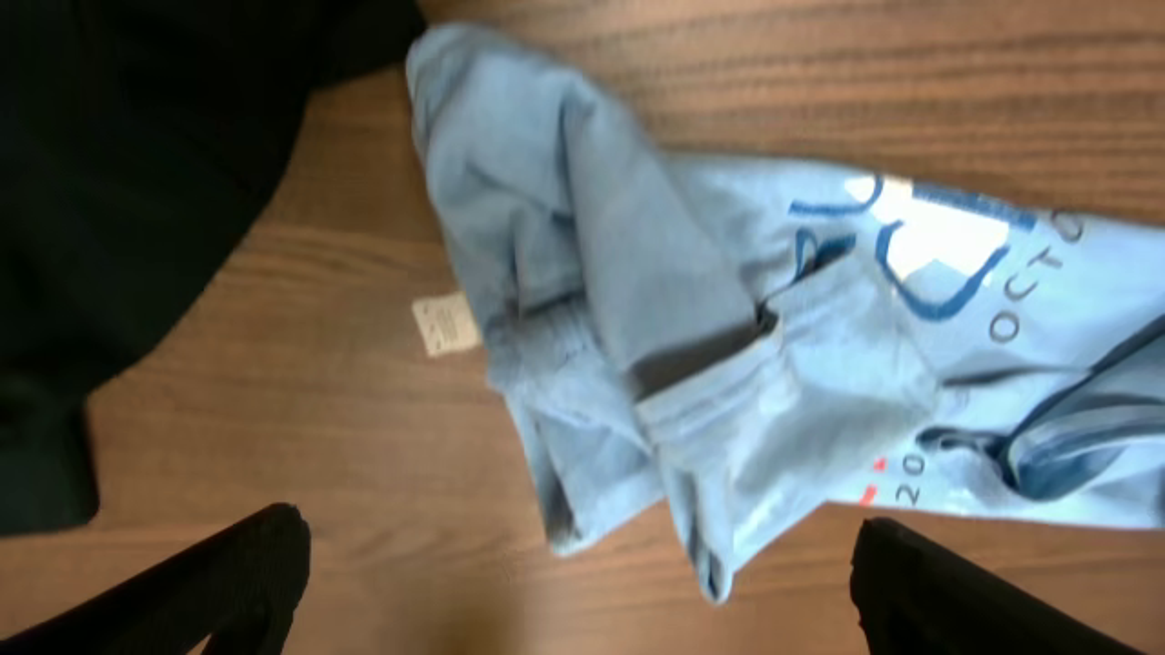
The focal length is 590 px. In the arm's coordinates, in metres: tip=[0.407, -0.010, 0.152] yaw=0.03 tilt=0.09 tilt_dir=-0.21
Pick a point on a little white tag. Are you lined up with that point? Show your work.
Little white tag: at (443, 315)
Where the gripper would land: (550, 250)
Gap right in the picture ≈ -0.045 m
Gap up in the picture ≈ -0.037 m
Picture right, in the arm's axes = (cos(yaw), sin(yaw)) = (cos(0.03), sin(0.03)) = (1.000, 0.030)
Picture up, in the arm's axes = (-sin(yaw), cos(yaw)) = (-0.030, 1.000)
Move = gap right * picture right + gap up * picture up = -0.045 * (1.000, 0.030) + (-0.037) * (-0.030, 1.000) = (-0.044, -0.038) m
Target = tip + move = (0.407, -0.010) + (-0.044, -0.038) = (0.363, -0.048) m
Distance to move = sqrt((-0.044)^2 + (-0.038)^2) = 0.058 m
Lined up (within 0.02 m)? 0.058 >= 0.02, so no
